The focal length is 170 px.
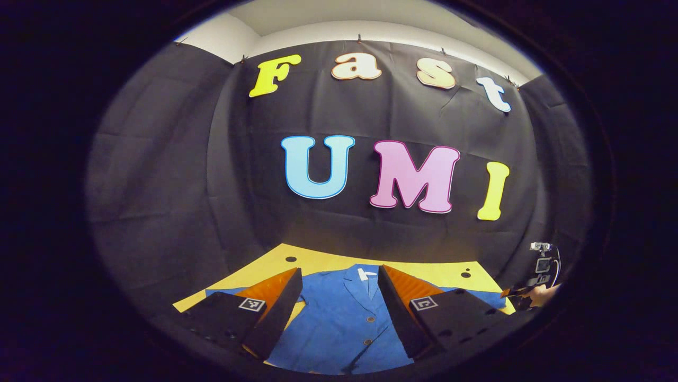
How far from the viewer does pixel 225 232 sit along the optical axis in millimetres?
743

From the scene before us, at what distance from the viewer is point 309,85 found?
59.8 centimetres

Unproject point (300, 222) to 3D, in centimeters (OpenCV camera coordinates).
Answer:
(-18.2, 14.1, 78.3)

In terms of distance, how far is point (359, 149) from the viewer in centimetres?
62.9

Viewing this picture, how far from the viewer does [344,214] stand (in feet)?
2.346

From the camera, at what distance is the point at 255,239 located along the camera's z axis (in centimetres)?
89.4

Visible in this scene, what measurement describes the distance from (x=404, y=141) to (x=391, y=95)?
223 millimetres

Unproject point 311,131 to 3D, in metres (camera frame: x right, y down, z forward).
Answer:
(-0.113, -0.309, 0.655)

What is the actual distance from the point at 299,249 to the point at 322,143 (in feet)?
1.927

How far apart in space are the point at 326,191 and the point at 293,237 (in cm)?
33.8

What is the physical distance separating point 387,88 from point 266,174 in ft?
2.288

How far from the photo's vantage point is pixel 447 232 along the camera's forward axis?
1.982ft

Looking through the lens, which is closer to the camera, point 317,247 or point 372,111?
point 372,111

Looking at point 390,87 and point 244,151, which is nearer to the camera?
point 390,87

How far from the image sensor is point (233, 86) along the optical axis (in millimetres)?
656

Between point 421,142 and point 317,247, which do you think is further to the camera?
point 317,247

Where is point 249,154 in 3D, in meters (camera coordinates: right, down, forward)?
(-0.461, -0.244, 0.763)

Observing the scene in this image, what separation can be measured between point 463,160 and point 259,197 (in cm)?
96.1

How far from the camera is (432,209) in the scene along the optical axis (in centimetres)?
60.9

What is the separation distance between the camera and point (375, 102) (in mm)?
560

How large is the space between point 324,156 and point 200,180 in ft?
2.085
